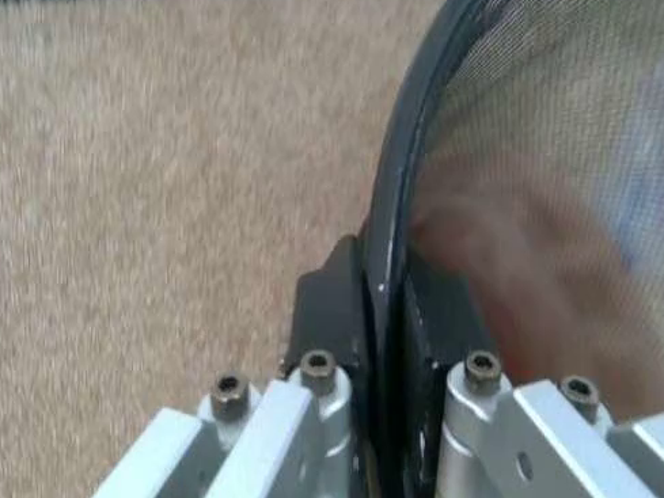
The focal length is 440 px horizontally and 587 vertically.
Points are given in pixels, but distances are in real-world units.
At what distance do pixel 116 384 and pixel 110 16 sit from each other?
0.23m

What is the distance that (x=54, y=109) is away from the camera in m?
0.35

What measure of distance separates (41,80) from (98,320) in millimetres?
152

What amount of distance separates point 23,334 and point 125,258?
0.08 meters

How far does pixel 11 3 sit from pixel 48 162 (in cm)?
10.5

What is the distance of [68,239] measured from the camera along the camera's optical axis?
33.2cm

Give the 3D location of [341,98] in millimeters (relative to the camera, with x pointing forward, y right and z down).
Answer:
(407, 9, -103)

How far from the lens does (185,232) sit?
35.2cm

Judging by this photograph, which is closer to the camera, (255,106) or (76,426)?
(76,426)

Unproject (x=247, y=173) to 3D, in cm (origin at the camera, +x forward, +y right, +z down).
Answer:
(37.4, -7.1, -4.8)

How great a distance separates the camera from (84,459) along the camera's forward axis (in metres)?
0.31

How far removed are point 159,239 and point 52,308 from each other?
0.273 ft

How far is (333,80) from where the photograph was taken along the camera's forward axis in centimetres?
40.8

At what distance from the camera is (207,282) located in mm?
348

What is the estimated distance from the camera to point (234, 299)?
35.1 cm

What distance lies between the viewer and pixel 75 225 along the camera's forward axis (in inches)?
13.19

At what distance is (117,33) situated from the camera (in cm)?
36.9

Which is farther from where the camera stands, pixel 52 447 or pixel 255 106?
pixel 255 106

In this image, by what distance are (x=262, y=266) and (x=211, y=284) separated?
0.04 metres

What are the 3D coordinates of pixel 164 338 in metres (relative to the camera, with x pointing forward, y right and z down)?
(0.334, -0.127, 0.051)

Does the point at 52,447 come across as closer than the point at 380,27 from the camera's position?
Yes
